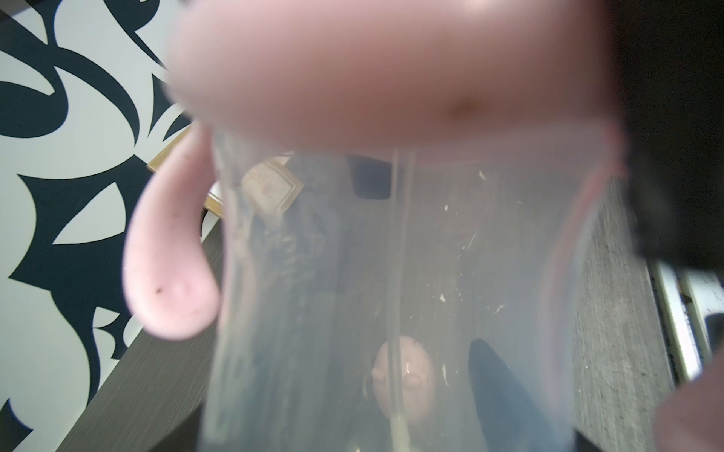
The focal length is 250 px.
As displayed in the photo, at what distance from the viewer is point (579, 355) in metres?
0.24

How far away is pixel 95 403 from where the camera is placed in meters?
0.40

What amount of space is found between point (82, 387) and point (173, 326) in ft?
1.93

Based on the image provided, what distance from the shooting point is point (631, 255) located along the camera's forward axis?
0.895 feet

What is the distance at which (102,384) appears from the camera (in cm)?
41.7

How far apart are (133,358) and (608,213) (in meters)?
0.73

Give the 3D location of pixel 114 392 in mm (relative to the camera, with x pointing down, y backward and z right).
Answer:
(260, -399, -403)

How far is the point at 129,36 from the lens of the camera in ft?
1.48

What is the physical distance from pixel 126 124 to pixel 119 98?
0.04m

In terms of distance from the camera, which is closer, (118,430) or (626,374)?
(626,374)

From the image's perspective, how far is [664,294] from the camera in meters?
0.24

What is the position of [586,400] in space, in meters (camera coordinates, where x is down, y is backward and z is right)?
(0.153, -0.224, 0.192)

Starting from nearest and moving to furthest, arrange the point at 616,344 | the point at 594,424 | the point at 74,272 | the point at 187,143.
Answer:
the point at 187,143
the point at 594,424
the point at 616,344
the point at 74,272

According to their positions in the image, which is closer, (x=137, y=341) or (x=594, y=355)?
(x=594, y=355)

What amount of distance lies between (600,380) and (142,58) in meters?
0.80

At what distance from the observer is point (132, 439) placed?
34.5 cm

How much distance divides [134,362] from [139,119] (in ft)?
1.32

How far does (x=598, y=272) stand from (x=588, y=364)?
0.09m

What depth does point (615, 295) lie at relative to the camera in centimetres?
25.7

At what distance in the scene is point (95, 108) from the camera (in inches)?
16.54

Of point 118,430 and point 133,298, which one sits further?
point 118,430

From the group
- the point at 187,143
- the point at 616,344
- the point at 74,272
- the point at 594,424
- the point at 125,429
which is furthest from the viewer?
the point at 74,272

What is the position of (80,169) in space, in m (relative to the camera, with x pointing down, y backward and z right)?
(-0.072, -0.408, -0.468)
